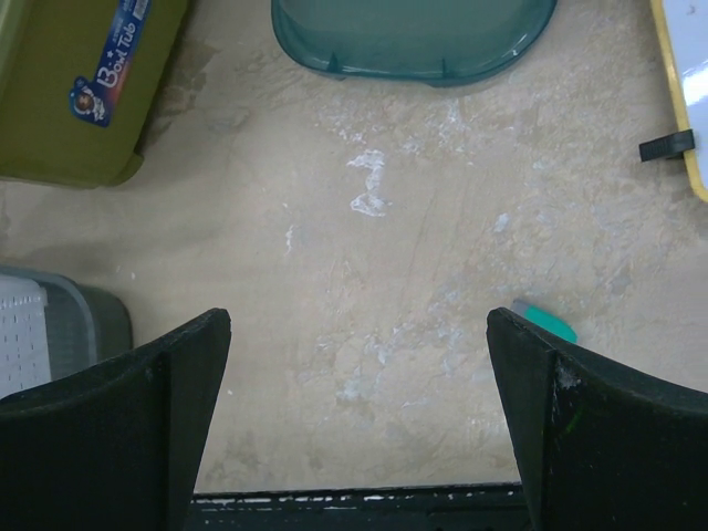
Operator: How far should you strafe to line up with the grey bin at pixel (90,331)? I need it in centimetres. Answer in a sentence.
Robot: Taken left-right from the claw, the grey bin at pixel (90,331) is located 24.7 centimetres left.
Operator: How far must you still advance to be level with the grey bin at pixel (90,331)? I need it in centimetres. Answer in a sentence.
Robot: Ignoring sideways offset, the grey bin at pixel (90,331) is ahead of the fingertips along the tool axis by 12.3 centimetres.
